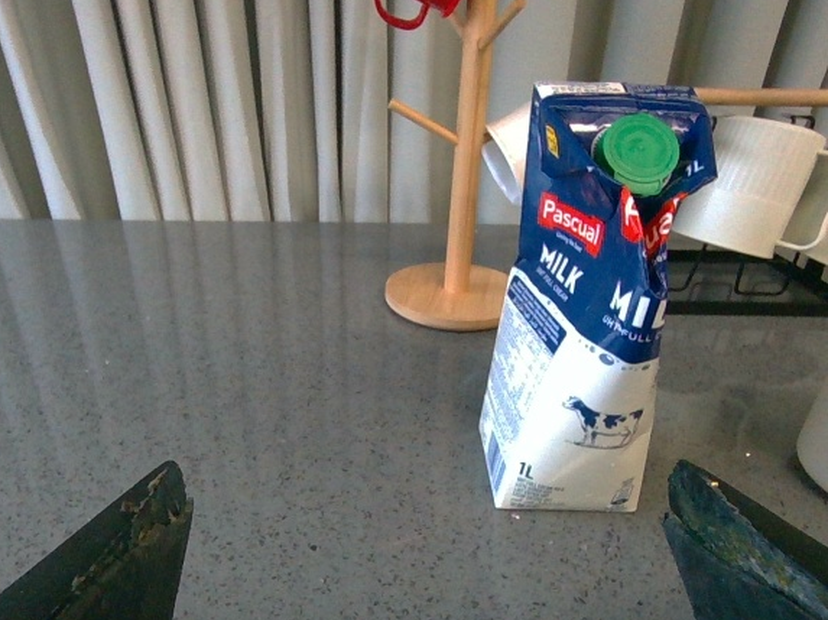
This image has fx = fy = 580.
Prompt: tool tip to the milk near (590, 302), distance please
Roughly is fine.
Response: about 168 millimeters

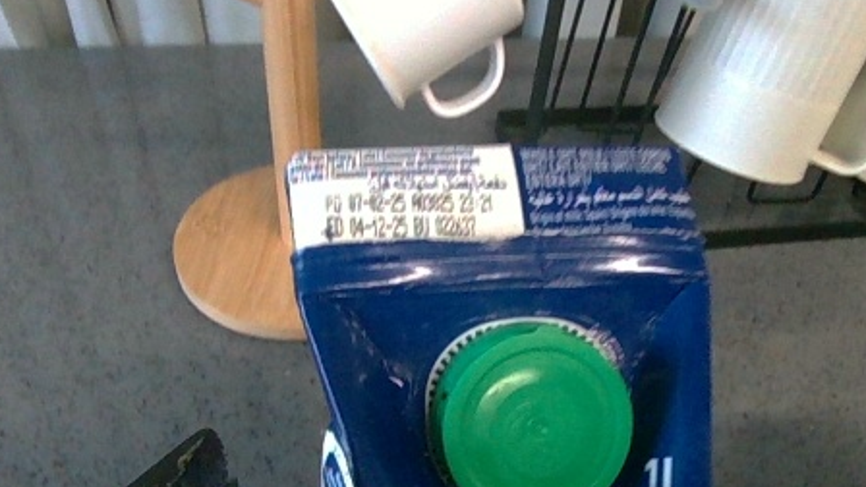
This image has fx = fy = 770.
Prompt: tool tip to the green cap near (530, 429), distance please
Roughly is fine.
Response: about 10 millimeters

